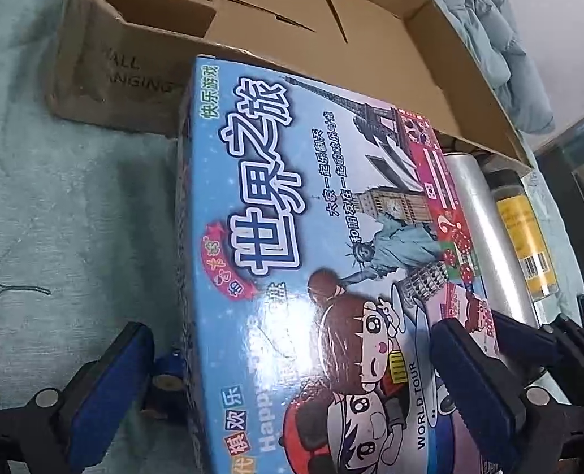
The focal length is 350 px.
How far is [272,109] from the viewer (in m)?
0.136

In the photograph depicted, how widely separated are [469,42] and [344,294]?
25.38 inches

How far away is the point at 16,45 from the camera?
149mm

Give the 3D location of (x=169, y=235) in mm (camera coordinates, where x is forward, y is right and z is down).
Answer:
(170, -62, -1)

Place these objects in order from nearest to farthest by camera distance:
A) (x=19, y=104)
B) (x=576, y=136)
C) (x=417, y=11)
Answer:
(x=19, y=104) < (x=417, y=11) < (x=576, y=136)

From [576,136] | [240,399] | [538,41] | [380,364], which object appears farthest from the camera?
[576,136]

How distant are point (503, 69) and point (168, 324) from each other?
0.747 meters

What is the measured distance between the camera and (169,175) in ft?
0.599

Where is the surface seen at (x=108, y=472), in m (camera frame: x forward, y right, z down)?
(0.108, -0.077, 0.101)

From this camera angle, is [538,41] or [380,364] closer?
[380,364]

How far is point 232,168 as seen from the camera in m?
0.117

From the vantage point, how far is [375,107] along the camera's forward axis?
0.167 metres

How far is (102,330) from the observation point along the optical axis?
0.134 m

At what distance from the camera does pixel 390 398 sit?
11.2 centimetres

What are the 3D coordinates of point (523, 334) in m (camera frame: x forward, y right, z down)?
(0.179, 0.146, 0.063)

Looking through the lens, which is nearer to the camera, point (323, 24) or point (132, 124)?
point (132, 124)

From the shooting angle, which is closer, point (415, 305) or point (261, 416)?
point (261, 416)

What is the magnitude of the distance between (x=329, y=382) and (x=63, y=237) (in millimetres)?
133

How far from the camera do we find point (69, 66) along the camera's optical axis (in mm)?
149

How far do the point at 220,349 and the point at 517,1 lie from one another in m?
1.584

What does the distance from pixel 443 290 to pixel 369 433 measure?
70mm

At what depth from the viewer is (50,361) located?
0.374 feet

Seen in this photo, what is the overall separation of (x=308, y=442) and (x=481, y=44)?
0.714 m
